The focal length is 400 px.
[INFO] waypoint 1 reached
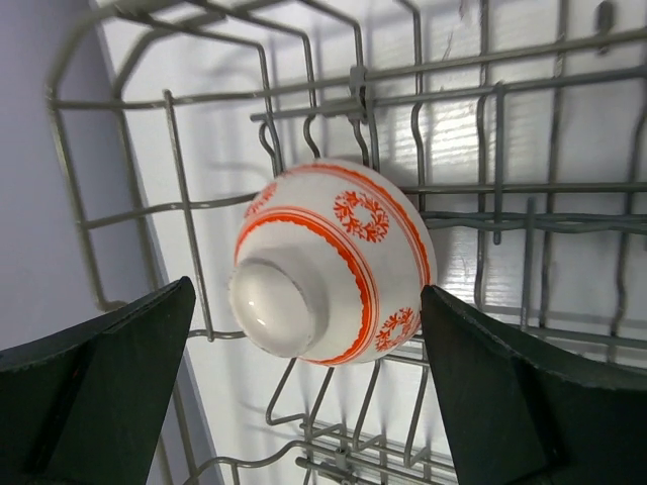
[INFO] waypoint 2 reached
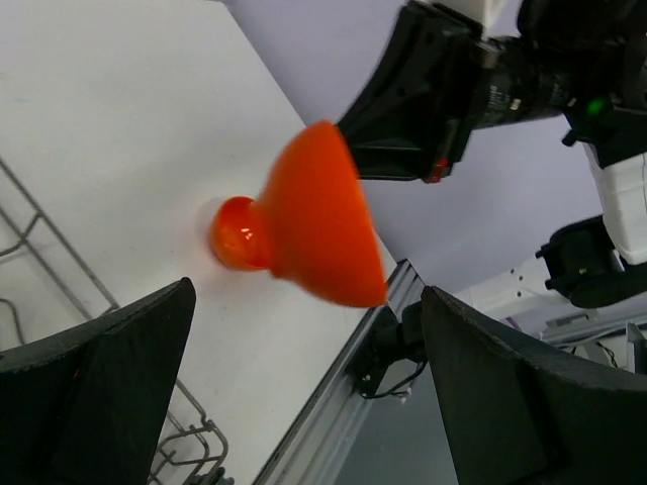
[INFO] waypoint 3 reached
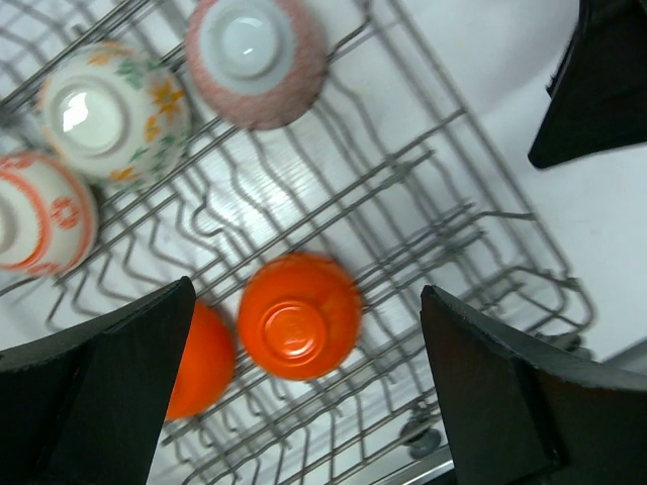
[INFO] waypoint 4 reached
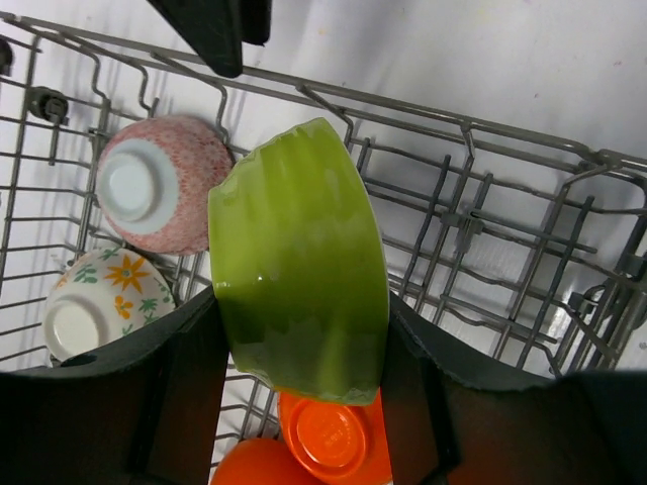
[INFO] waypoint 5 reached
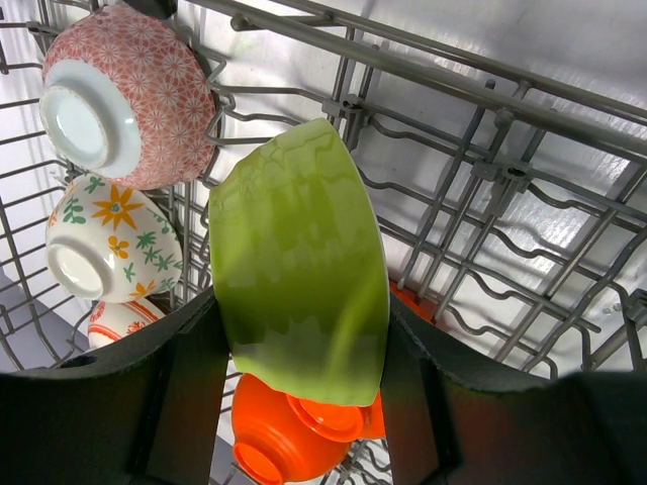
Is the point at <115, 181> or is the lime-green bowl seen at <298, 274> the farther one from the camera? point at <115, 181>
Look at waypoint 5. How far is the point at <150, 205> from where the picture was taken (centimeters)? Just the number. 31
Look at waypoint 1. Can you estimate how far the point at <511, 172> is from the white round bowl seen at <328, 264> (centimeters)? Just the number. 10
